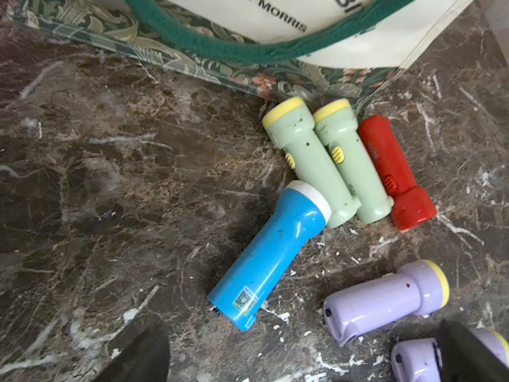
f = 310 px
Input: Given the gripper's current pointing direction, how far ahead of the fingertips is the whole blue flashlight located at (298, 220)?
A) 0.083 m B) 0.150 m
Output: B) 0.150 m
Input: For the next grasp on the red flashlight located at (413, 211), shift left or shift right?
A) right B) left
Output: A) right
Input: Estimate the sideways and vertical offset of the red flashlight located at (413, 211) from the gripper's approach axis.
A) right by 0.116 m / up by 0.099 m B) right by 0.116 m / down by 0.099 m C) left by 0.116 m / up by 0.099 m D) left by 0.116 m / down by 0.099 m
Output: B) right by 0.116 m / down by 0.099 m
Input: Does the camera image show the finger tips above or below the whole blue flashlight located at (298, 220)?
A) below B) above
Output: A) below
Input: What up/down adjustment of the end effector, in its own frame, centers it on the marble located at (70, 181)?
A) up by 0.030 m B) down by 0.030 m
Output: B) down by 0.030 m
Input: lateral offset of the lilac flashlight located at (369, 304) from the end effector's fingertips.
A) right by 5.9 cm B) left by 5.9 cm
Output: A) right by 5.9 cm
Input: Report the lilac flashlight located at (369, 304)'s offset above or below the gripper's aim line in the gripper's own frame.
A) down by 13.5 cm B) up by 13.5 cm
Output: A) down by 13.5 cm
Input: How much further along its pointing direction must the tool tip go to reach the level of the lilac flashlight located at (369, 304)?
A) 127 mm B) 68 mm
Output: A) 127 mm
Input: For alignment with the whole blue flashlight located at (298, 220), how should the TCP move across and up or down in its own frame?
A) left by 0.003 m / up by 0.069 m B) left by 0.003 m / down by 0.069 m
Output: B) left by 0.003 m / down by 0.069 m
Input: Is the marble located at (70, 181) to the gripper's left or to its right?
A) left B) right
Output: A) left
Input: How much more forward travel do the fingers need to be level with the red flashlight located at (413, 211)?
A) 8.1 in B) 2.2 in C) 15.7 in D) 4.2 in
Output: A) 8.1 in
